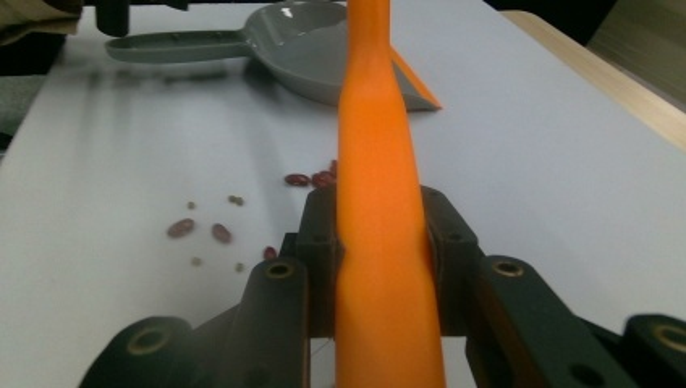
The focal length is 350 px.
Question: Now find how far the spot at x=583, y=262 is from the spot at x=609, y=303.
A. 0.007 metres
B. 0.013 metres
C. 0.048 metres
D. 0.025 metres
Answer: D.

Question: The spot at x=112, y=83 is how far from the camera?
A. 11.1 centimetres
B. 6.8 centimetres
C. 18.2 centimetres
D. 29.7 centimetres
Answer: D.

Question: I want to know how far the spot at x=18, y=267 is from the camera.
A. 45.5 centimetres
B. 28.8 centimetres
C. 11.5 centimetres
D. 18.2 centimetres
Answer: D.

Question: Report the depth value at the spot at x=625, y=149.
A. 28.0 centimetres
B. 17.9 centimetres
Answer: A.

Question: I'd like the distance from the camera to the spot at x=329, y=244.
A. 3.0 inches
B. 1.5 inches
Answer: A.

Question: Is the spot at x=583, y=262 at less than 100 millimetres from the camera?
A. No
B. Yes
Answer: A.

